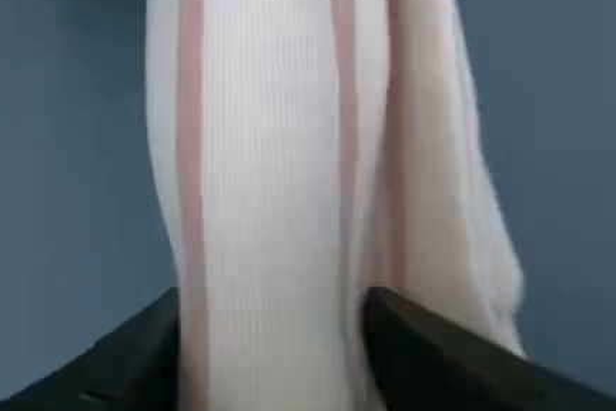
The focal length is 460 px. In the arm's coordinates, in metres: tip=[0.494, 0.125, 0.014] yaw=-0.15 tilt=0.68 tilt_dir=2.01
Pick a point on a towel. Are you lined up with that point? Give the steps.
Towel: pixel (280, 181)
Spot straight below the gripper: (285, 304)
Gap right in the picture ~ 0.007 m
Gap up in the picture ~ 0.022 m
Picture right, in the arm's axes = (cos(yaw), sin(yaw)) = (cos(-0.15), sin(-0.15)) = (0.989, -0.149)
Picture up, in the arm's axes = (-sin(yaw), cos(yaw)) = (0.149, 0.989)
Move = gap right * picture right + gap up * picture up = 0.007 * (0.989, -0.149) + 0.022 * (0.149, 0.989) = (0.010, 0.021) m
Target = tip + move = (0.494, 0.125) + (0.010, 0.021) = (0.504, 0.146) m
Length of the move = sqrt(0.010**2 + 0.021**2) = 0.023 m
Lined up (within 0.02 m)? 0.023 >= 0.02, so no
